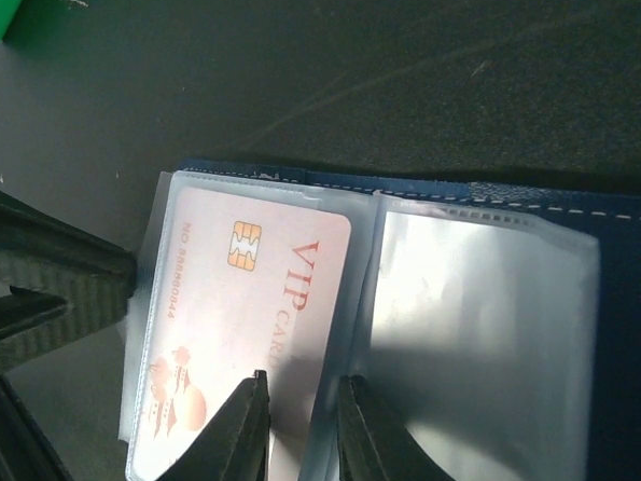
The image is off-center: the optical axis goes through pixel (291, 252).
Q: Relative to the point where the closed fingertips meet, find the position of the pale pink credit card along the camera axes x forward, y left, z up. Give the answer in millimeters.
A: (8, 13, 28)
